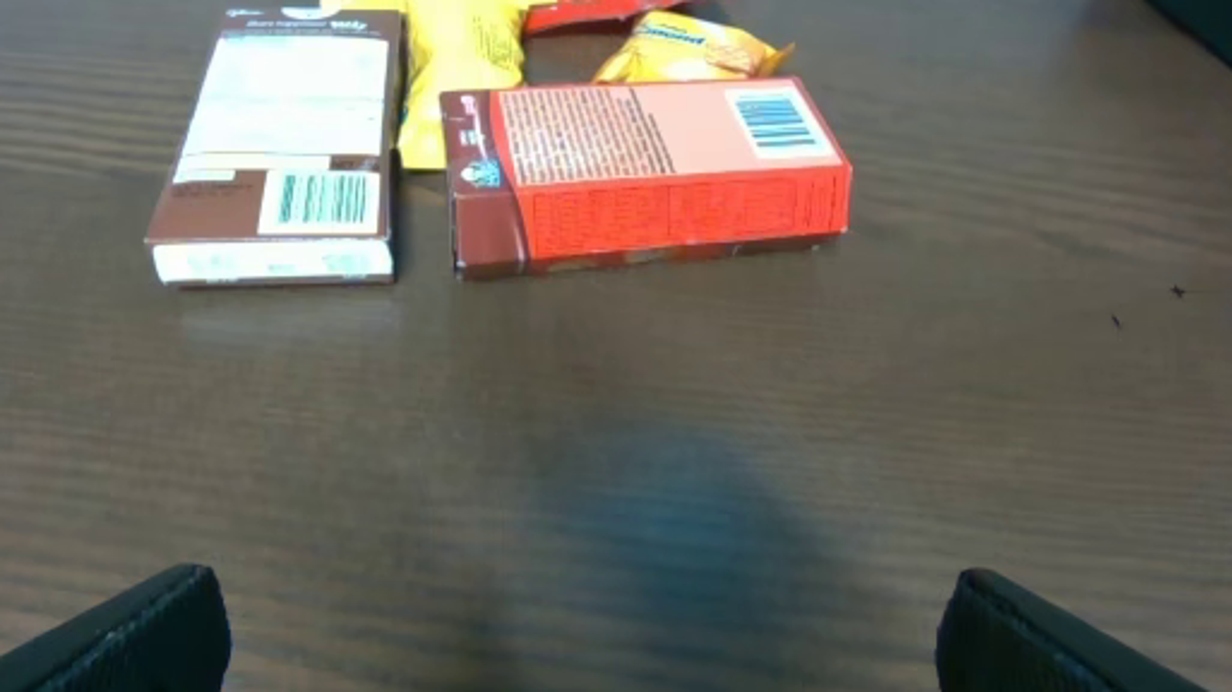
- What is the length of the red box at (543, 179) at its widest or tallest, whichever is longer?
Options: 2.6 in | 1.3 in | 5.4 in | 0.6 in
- 5.4 in
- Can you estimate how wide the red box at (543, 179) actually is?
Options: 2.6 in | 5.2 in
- 2.6 in
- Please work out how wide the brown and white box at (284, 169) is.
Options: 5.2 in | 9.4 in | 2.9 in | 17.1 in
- 2.9 in
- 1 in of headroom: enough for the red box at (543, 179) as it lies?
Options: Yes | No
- No
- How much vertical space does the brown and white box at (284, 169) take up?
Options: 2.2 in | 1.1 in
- 1.1 in
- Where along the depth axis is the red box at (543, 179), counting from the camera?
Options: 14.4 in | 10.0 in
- 10.0 in
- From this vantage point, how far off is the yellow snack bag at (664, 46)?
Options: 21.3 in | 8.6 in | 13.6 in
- 13.6 in
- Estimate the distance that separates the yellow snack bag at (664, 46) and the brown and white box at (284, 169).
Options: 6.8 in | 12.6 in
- 6.8 in
